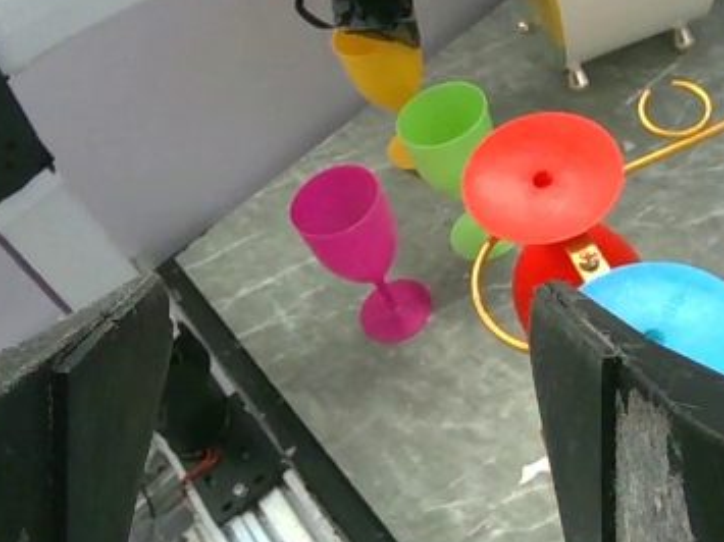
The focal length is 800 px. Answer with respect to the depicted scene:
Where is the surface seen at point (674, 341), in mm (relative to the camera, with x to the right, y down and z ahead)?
(119, 27, 306)

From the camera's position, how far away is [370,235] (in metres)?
0.671

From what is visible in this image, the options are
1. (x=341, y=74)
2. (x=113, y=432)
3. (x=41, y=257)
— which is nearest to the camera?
(x=113, y=432)

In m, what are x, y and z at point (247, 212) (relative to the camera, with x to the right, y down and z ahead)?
(-0.139, -0.072, 0.977)

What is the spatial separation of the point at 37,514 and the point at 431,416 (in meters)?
0.636

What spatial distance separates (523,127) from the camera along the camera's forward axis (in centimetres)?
39.1

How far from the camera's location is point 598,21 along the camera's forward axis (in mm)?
790

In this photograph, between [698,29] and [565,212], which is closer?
[565,212]

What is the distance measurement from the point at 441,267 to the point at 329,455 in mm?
216

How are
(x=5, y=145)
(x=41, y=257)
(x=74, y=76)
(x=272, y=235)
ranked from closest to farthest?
(x=5, y=145) < (x=41, y=257) < (x=74, y=76) < (x=272, y=235)

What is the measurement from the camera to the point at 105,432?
12.0 centimetres

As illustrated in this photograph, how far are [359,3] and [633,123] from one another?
346mm

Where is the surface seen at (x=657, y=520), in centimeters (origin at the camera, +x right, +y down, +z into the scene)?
(3.1, 2.6, 8.6)

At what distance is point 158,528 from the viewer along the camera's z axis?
29.64 inches

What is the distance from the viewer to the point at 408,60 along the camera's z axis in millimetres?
749

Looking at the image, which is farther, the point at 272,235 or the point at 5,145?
the point at 272,235

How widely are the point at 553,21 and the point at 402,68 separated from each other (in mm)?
181

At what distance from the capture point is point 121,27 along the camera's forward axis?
2.739 ft

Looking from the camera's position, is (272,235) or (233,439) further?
(272,235)

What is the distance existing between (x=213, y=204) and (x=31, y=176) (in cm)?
48.7

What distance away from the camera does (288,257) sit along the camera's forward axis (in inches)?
35.64

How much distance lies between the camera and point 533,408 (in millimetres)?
687

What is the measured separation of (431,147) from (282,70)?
14.02 inches
